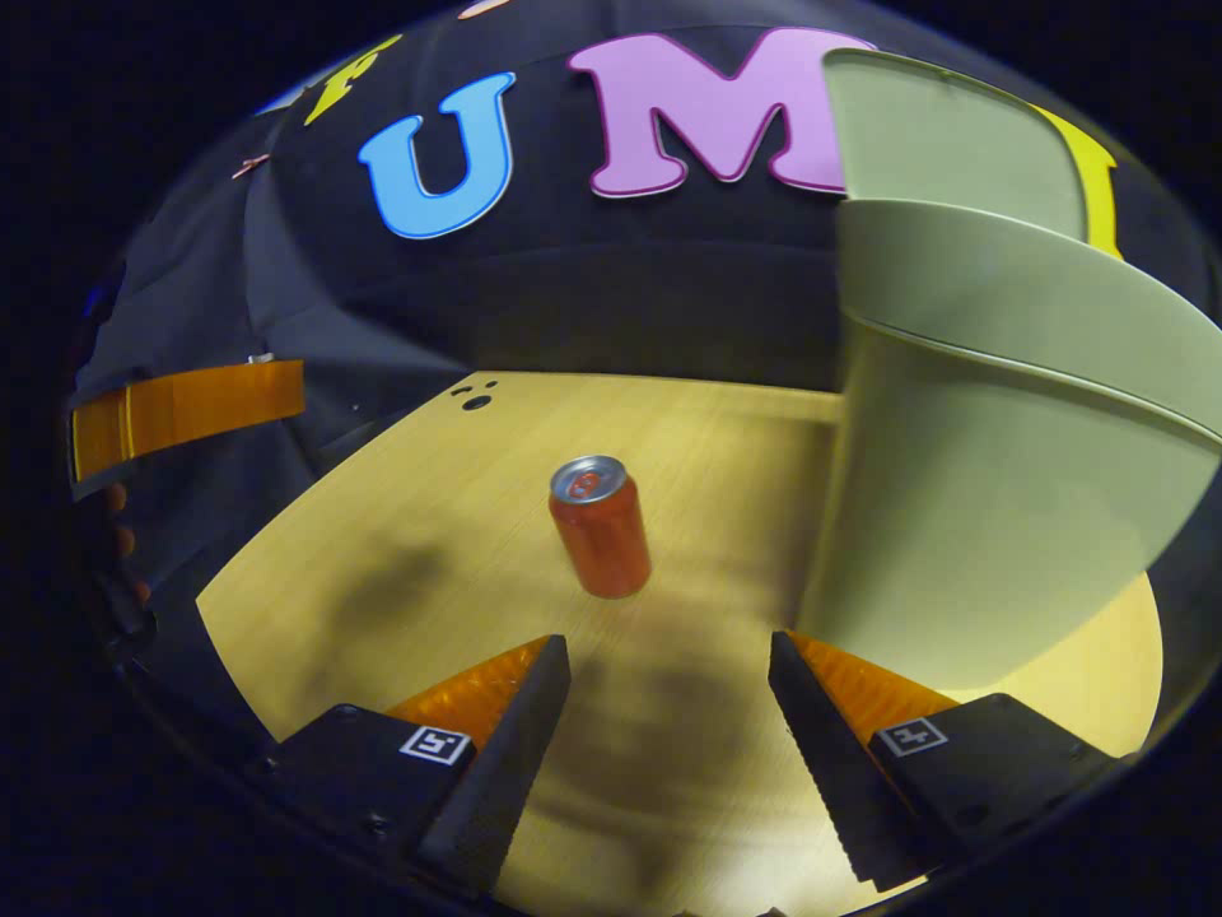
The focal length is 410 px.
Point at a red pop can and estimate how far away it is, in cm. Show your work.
Location: (602, 526)
Edge pixels: (561, 541), (641, 514)
Span in pixels = √((641 − 561)² + (541 − 514)²) = 84 px
Actual span ≈ 5.9 cm
Depth = focal length × actual span ÷ span in pixels = 410 × 5.9 ÷ 84 = 28.8 cm
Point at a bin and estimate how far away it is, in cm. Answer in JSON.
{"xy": [993, 483], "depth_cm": 9.5}
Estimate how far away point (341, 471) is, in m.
0.54
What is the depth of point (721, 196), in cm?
35.3
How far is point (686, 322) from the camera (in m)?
0.53
